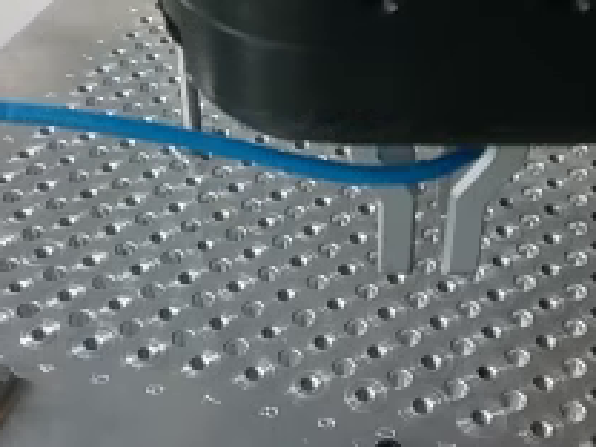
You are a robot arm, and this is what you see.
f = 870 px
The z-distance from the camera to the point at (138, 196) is 39 centimeters.
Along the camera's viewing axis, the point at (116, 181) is 39 centimeters out.
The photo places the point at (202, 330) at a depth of 32 centimeters.
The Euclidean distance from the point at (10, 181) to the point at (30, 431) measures 14 centimeters.
